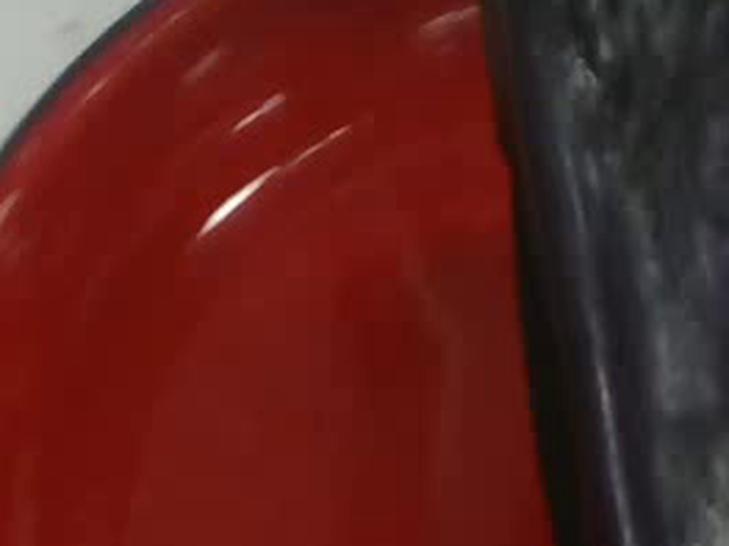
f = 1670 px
Give the pixel coordinates of the red plate. Answer: column 195, row 494
Of the two, the spot at pixel column 699, row 306 and the spot at pixel column 95, row 162, which one is farther back? Answer: the spot at pixel column 95, row 162
